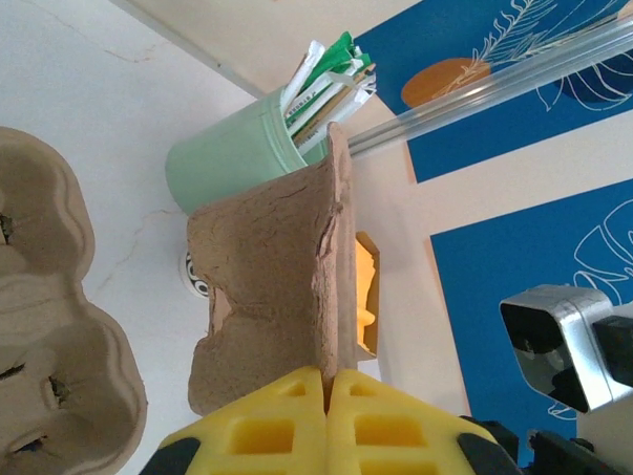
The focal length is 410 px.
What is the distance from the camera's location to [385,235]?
0.854 meters

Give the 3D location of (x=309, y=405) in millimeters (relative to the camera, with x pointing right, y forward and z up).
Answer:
(-1, 73, -30)

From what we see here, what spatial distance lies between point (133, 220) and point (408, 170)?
59.9 cm

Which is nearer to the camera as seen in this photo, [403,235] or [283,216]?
[283,216]

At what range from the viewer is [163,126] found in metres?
0.456

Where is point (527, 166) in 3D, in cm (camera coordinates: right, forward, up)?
(37.9, 73.3, 12.8)

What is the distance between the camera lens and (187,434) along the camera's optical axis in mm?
65

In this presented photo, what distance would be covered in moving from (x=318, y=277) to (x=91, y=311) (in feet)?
0.711

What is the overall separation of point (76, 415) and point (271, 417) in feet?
0.818

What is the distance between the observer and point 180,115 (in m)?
0.484

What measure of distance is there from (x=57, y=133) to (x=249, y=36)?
32.6 centimetres

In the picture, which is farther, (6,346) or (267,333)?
(6,346)

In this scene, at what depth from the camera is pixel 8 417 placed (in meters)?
0.236

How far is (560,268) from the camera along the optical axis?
26.83 inches

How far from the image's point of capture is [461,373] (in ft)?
2.405

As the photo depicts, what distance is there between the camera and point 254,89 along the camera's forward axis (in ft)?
2.224

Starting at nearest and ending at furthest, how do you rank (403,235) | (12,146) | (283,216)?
(283,216) → (12,146) → (403,235)

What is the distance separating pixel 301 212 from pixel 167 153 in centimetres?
38.1

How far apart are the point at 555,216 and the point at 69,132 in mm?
713

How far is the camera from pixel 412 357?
784 millimetres

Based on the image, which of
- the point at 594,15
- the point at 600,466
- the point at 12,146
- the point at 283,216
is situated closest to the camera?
the point at 283,216

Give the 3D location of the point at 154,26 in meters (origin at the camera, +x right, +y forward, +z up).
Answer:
(-0.196, 0.500, 0.256)

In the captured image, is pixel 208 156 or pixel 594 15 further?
pixel 594 15
